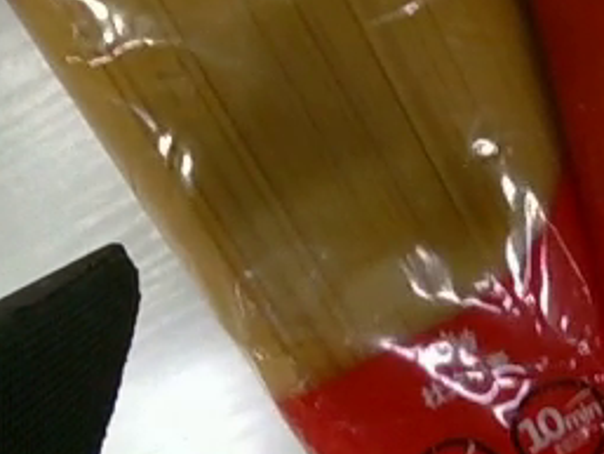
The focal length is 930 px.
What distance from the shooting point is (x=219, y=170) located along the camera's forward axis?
17.1 centimetres

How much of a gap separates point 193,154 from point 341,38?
0.112 ft

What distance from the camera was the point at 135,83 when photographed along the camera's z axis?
168 mm

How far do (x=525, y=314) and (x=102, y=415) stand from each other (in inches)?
3.13

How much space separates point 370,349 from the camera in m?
0.179

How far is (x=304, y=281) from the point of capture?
177 millimetres

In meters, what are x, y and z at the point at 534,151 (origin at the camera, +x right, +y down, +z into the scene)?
(0.044, -0.014, 0.171)

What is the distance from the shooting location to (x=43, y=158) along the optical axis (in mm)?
200

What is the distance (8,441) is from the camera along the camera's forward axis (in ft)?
0.368

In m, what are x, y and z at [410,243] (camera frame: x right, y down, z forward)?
(0.020, 0.003, 0.173)

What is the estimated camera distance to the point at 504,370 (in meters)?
0.178

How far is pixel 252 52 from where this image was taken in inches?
6.46

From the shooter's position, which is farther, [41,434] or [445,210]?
[445,210]

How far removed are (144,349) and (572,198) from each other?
0.101m

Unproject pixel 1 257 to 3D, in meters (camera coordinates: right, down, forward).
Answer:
(-0.064, 0.006, 0.209)

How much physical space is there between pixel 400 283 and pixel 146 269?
0.200 feet

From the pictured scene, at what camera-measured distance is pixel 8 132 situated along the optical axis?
199 mm

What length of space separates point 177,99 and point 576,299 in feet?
0.275

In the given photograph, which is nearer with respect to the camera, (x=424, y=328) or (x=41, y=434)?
(x=41, y=434)
